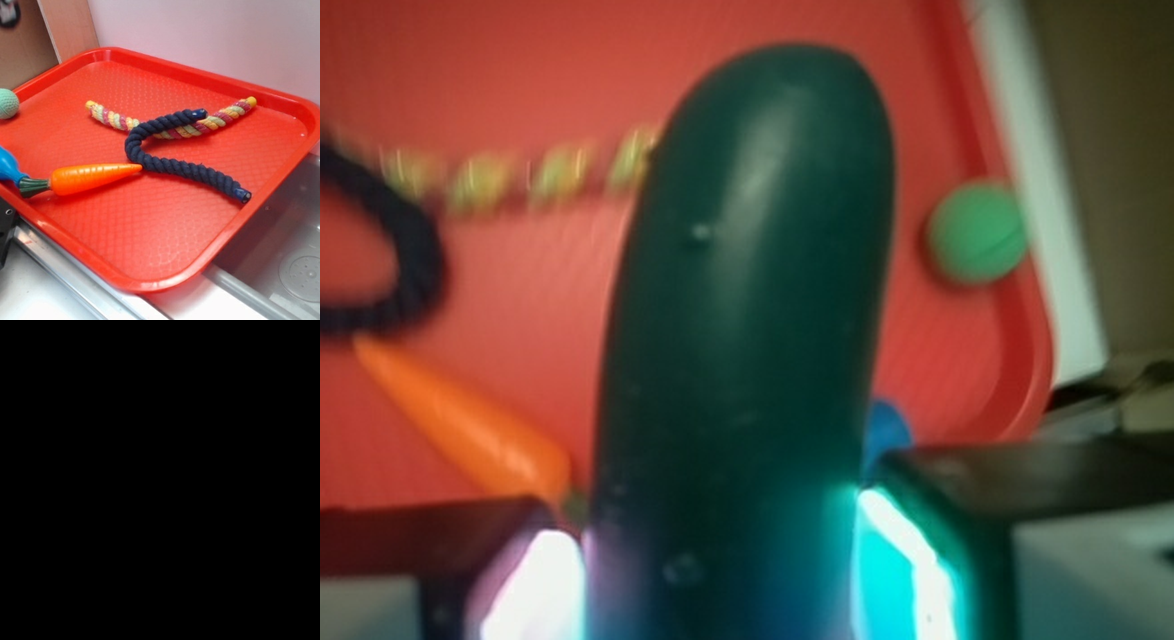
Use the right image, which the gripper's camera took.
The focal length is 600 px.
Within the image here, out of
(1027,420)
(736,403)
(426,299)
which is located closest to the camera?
(736,403)

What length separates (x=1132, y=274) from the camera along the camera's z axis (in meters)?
0.287

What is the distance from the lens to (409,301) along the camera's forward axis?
8.33 inches

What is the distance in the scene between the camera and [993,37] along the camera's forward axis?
0.945 ft

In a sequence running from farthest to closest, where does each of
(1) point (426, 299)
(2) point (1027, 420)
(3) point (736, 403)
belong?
1. (2) point (1027, 420)
2. (1) point (426, 299)
3. (3) point (736, 403)

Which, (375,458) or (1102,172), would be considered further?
(1102,172)

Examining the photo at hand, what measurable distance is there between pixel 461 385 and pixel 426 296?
0.125 ft

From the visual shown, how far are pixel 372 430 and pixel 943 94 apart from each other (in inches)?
11.17

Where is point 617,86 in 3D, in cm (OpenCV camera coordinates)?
(-5.4, -9.7, 24.5)

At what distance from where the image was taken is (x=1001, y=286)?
0.273 meters

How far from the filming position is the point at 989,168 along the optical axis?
0.269 metres

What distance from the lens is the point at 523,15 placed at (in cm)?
23.8

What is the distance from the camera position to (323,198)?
8.67 inches

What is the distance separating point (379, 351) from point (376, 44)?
4.97 inches

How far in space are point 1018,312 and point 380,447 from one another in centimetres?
27.7

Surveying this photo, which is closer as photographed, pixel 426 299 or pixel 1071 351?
pixel 426 299

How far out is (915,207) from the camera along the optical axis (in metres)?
0.270

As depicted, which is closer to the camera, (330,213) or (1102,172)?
(330,213)

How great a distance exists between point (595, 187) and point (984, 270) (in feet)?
0.542

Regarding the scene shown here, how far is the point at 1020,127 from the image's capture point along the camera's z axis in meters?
0.291

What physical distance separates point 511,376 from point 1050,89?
290mm

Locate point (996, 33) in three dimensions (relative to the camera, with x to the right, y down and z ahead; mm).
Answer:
(123, -140, 289)

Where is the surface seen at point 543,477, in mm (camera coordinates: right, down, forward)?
(-74, 57, 211)
